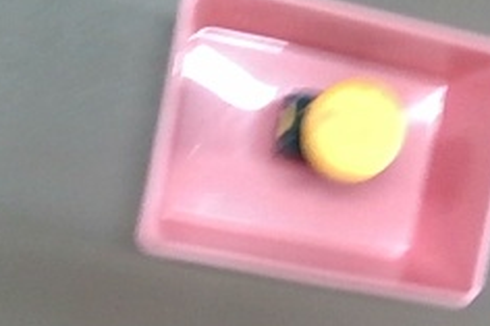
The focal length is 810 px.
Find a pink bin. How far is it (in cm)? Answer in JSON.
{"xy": [231, 204], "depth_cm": 38.8}
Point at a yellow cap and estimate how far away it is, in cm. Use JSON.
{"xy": [356, 125], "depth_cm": 31.0}
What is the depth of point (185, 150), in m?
0.380
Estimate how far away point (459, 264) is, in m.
0.350
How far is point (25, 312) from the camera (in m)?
0.378
